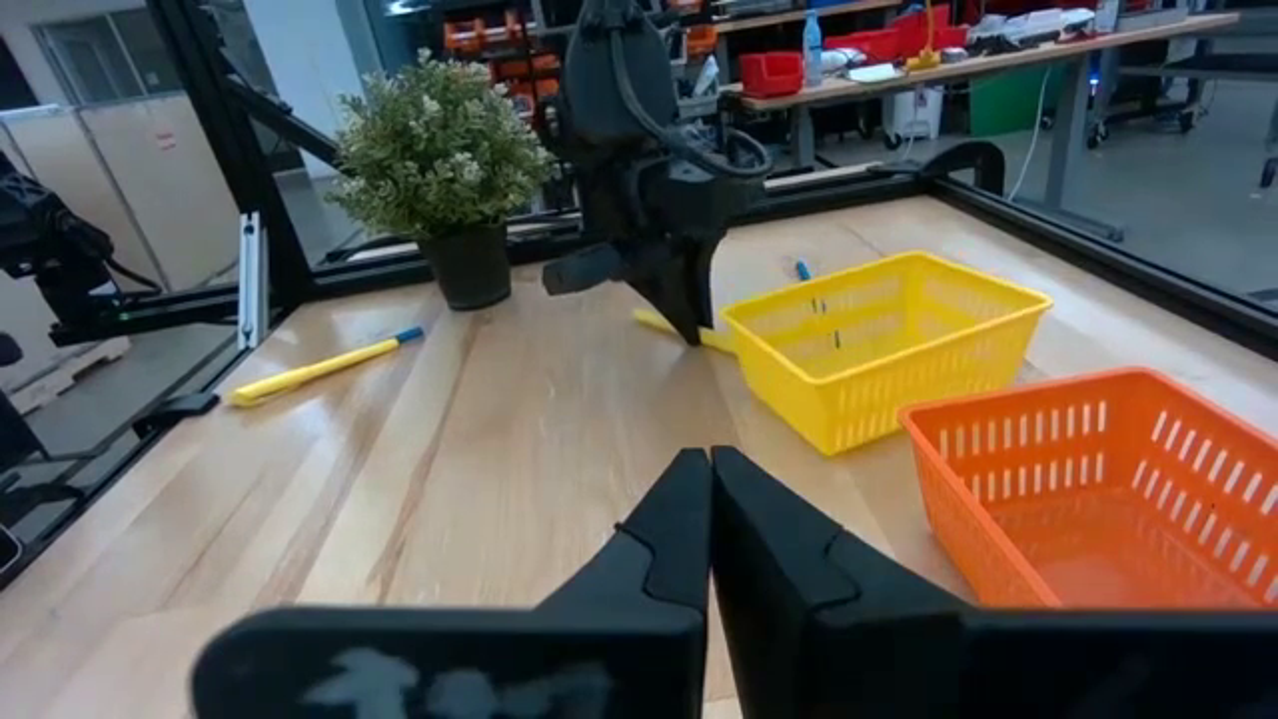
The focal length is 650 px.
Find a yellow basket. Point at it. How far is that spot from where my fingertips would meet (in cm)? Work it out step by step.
Where the fingertips would meet: at (704, 471), depth ≈ 10.9 cm
Yellow basket: at (881, 338), depth ≈ 43.3 cm
Forward = object depth - fingertip depth = 43.3 - 10.9 = 32.4 cm
Right of the fingertips ≈ 15.1 cm
Down from the fingertips ≈ -3.4 cm
Straight-line distance = sqrt(forward^2 + right^2 + down^2) = sqrt(32.4^2 + 15.1^2 + (-3.4)^2) = 35.9 cm
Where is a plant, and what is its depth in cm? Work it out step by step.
Pixel: (442, 156)
Edge pixels: (346, 209), (506, 100)
Apparent size = sqrt((506 - 346)^2 + (209 - 100)^2) = 194 px
Physical size ≈ 16.8 cm
Distance from the camera = focal length * physical size / apparent size = 650 * 16.8 / 194 = 56.3 cm
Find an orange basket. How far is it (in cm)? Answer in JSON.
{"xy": [1099, 486], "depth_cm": 28.6}
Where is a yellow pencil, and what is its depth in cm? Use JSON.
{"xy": [254, 392], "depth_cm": 50.6}
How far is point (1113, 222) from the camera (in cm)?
275.2
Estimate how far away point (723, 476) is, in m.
0.091
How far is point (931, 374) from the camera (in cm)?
33.6
